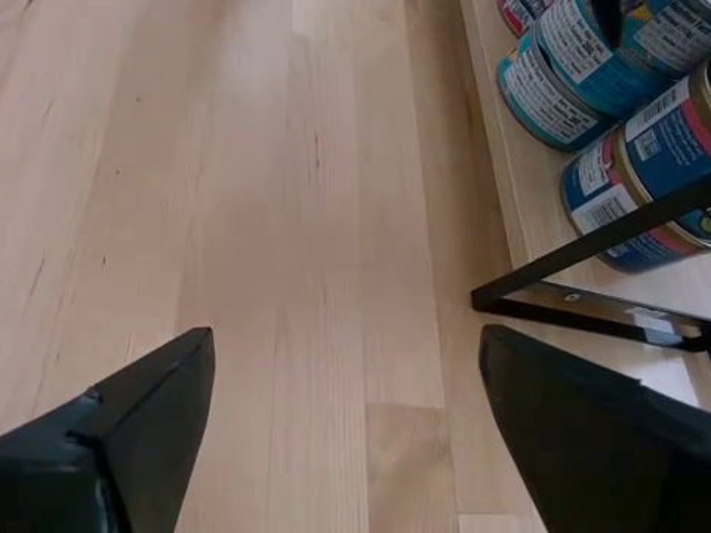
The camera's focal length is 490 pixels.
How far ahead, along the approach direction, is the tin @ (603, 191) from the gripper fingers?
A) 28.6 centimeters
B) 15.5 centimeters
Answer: B
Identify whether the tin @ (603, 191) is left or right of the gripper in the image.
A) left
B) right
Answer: B
